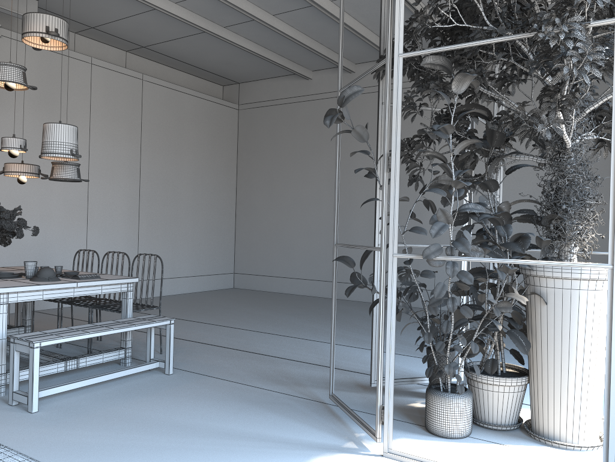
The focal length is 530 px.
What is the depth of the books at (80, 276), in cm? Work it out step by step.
Endpoints: (60, 276), (100, 276)
Actual size ≈ 34.8 cm
Size in the image = 100 - 60 = 40 px
Distance from the camera = focal length * actual size / size in the image = 530 * 34.8 / 40 = 461.1 cm
